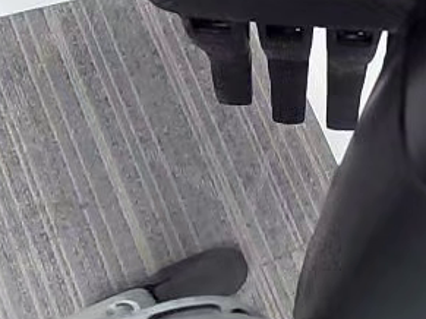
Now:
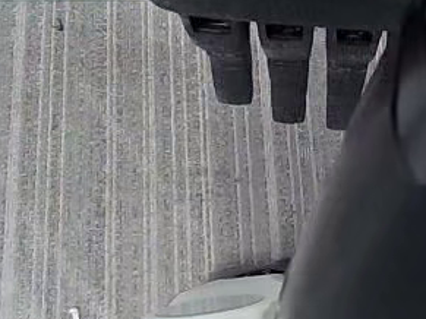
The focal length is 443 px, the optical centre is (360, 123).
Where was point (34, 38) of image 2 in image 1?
out of view
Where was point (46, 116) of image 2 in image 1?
out of view
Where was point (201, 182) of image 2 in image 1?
[42, 220]
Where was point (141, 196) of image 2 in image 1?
out of view
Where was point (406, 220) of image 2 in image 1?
on the gripper
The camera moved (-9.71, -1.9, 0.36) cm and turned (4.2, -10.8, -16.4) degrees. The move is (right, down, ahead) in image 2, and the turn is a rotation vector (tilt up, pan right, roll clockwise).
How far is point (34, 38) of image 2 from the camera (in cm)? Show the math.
Same point in image 1: out of view, so can't triangulate
Depth by eye ≈ 66.7 cm
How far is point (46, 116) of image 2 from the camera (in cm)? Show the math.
Same point in image 1: out of view, so can't triangulate
Depth by eye ≈ 64.4 cm
